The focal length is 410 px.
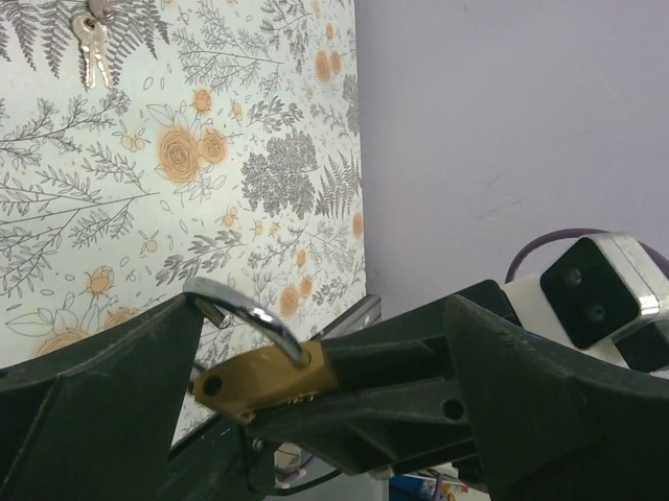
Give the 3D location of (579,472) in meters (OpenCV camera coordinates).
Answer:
(0.043, 0.037, 0.070)

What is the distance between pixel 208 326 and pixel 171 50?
0.756 feet

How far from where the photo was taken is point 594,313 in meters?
0.177

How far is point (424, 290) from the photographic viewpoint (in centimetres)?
68.8

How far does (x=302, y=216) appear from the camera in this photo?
0.503 m

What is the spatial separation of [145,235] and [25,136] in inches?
3.88

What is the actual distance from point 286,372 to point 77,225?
196 millimetres

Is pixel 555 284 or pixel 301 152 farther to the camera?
pixel 301 152

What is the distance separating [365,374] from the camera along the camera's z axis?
0.587 feet

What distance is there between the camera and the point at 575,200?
563mm

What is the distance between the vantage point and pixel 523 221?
599mm

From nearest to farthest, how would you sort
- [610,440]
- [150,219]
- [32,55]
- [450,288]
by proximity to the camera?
1. [610,440]
2. [32,55]
3. [150,219]
4. [450,288]

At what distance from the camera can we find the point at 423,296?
690 mm

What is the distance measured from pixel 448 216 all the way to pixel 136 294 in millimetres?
485

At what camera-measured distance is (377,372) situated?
0.594ft

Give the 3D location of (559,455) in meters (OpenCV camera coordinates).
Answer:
(0.043, 0.037, 0.075)

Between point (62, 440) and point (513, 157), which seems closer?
point (62, 440)

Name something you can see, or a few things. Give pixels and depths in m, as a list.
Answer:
- steel shackle (243, 311): 0.120 m
